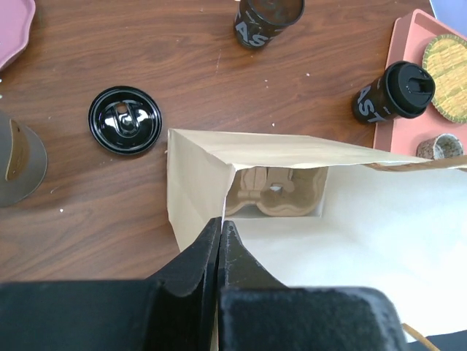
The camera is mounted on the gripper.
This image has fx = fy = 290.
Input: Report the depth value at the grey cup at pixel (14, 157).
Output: 26.0 centimeters
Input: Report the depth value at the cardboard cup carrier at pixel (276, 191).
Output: 40.5 centimeters
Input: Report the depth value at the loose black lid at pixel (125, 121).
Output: 37.6 centimeters
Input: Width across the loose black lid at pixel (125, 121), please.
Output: 8.9 centimeters
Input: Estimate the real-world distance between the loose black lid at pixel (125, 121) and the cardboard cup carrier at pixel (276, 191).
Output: 22.6 centimeters
